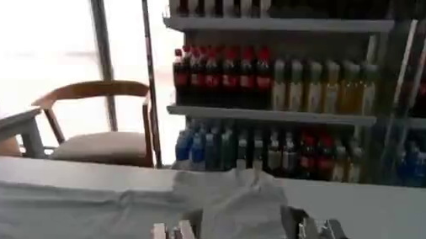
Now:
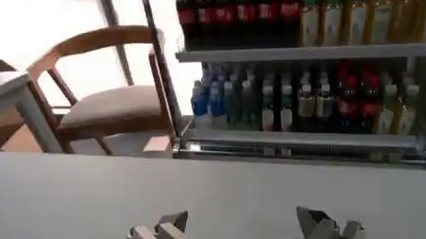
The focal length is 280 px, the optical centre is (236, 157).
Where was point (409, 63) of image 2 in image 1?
[356, 131]
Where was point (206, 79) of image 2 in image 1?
[191, 130]
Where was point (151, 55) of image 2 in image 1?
[144, 105]
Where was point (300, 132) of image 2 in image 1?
hidden
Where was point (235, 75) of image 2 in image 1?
[215, 128]
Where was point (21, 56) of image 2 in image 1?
[10, 96]
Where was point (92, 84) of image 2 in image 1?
[80, 127]
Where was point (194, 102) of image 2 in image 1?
[178, 148]
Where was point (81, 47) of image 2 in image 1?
[77, 94]
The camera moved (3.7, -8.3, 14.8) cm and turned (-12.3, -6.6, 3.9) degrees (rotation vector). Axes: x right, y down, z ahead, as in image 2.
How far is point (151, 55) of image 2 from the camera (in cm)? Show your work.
Same point in image 1: (144, 105)
Lens distortion: small
Corrected for the turn = (144, 105) rotated by (12.3, 6.6, -3.9) degrees = (169, 48)
Disparity in x = 169 − 151 = 18 px
Pixels from centre = 169 − 236 = -67 px
Depth = (focal length × move right − pixels from centre × move ahead) ÷ disparity = (280 × 3.7 − (-67) × 14.8) ÷ 18 = (1036 − (-991.6)) ÷ 18 = 2027.6 ÷ 18 = 112.6 cm
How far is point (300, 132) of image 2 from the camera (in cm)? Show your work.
Same point in image 1: hidden, so can't triangulate
Estimated depth ≈ 109.8 cm
